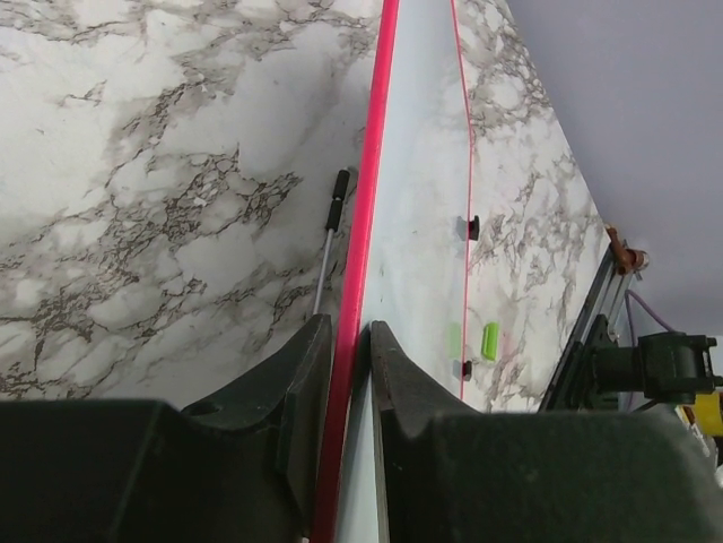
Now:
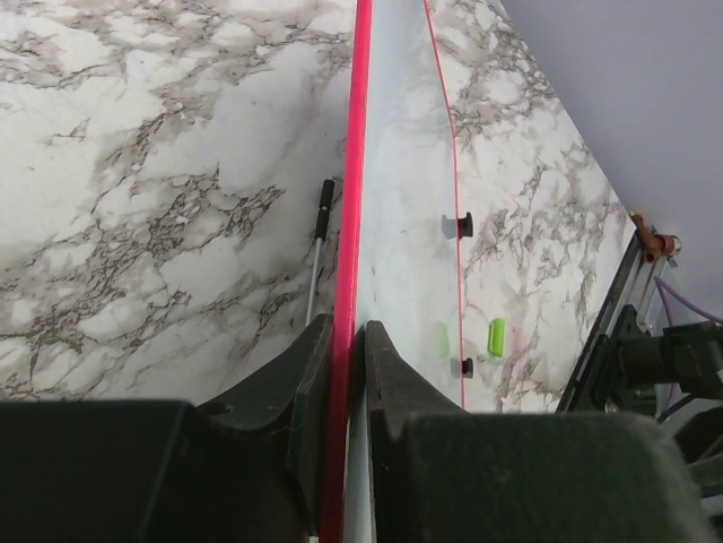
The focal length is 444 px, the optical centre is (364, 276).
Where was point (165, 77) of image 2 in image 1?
[187, 44]
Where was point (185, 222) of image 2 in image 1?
[203, 204]
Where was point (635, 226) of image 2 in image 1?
[610, 239]
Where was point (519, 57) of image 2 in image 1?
[521, 62]
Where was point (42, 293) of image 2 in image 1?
[50, 273]
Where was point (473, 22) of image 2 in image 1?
[483, 22]
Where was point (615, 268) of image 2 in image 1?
[591, 279]
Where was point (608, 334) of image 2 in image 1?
[582, 341]
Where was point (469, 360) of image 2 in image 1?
[468, 362]
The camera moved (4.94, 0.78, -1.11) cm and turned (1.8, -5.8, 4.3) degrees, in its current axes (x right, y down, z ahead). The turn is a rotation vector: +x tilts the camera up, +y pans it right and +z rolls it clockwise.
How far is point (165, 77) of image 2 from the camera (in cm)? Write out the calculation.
Same point in image 1: (187, 44)
Lens distortion: small
Without the rotation = (187, 44) rotated by (-1.8, 5.8, -4.3) degrees = (224, 81)
Parallax in x = 224 - 165 = 59 px
Pixels from centre = 224 - 364 = -140 px
Depth = (focal length * move right - pixels from centre * move ahead) / parallax = (444 * 4.94 - (-140) * (-1.11)) / 59 = (2193.36 - 155.4) / 59 = 2037.96 / 59 = 34.5 cm
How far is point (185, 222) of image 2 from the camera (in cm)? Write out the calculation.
Same point in image 1: (203, 204)
Lens distortion: small
Without the rotation = (203, 204) rotated by (-1.8, 5.8, -4.3) degrees = (249, 230)
Parallax in x = 249 - 185 = 64 px
Pixels from centre = 249 - 364 = -115 px
Depth = (focal length * move right - pixels from centre * move ahead) / parallax = (444 * 4.94 - (-115) * (-1.11)) / 64 = (2193.36 - 127.65) / 64 = 2065.71 / 64 = 32.3 cm
